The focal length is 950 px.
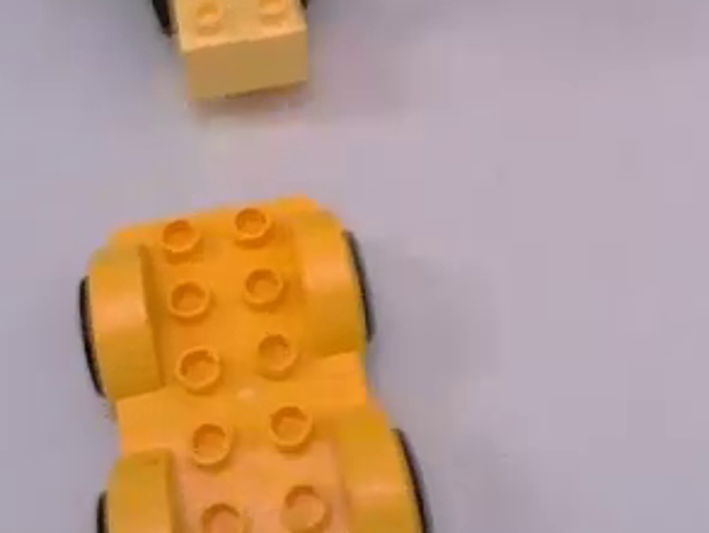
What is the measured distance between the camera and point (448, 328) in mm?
231

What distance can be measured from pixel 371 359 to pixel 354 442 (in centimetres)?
4.1

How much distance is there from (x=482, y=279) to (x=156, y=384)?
0.085 meters

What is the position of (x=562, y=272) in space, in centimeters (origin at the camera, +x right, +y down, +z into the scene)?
(5.3, 0.1, 24.0)

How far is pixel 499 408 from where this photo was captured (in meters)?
0.222

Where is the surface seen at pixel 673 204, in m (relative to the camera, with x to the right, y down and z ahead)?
(0.085, -0.017, 0.251)

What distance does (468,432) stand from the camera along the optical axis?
21.9cm

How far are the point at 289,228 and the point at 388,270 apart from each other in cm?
3.4

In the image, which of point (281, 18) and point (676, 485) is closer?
point (676, 485)

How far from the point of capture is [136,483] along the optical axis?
0.596 ft

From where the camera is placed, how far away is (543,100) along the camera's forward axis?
266 millimetres

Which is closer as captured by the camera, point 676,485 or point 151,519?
point 151,519

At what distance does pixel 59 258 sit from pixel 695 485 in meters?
0.158

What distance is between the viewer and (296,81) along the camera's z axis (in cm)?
25.0

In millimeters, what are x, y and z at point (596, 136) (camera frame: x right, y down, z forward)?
(67, -36, 261)

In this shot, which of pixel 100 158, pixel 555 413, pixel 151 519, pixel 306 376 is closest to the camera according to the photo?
pixel 151 519

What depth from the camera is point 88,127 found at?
0.256 metres

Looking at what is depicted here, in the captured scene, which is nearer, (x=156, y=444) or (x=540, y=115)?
(x=156, y=444)

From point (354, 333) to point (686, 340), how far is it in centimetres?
8.6

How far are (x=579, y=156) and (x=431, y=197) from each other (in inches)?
1.72

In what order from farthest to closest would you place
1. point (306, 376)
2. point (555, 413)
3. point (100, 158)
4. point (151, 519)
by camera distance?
1. point (100, 158)
2. point (555, 413)
3. point (306, 376)
4. point (151, 519)

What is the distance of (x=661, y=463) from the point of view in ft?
0.712

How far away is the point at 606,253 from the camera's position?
0.243 m
